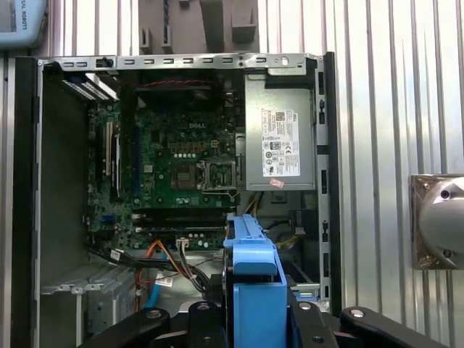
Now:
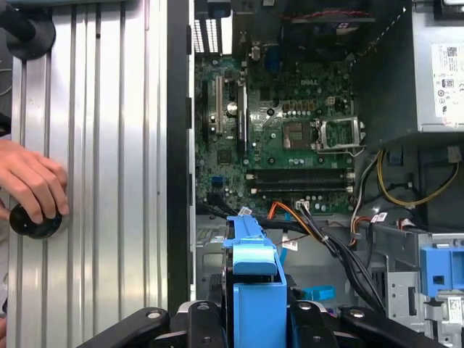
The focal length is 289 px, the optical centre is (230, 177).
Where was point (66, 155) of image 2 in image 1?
out of view
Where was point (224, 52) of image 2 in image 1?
[116, 99]
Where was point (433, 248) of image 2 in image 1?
hidden
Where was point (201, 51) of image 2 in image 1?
[93, 98]
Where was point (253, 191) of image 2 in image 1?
[137, 229]
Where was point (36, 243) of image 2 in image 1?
out of view
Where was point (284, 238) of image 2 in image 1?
[158, 276]
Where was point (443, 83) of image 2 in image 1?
[271, 146]
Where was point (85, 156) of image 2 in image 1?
out of view
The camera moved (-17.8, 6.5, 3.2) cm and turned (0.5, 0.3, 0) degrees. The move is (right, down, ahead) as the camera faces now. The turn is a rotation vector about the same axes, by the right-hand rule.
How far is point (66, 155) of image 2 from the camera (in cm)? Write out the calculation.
Same point in image 1: out of view, so can't triangulate
Estimated depth ~ 45.3 cm
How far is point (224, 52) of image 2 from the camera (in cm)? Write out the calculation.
Same point in image 1: (116, 99)
Lens distortion: small
With the camera's turn undone = (116, 99) rotated by (-0.5, -0.3, 0) degrees = (115, 102)
Disparity in x = 115 - 224 = -109 px
Pixels from centre = 115 - 230 = -115 px
Depth = (focal length * move right - pixels from centre * move ahead) / disparity = (289 * (-17.8) - (-115) * 3.2) / (-109) = (-5144.2 - (-368)) / (-109) = -4776.2 / (-109) = 43.8 cm
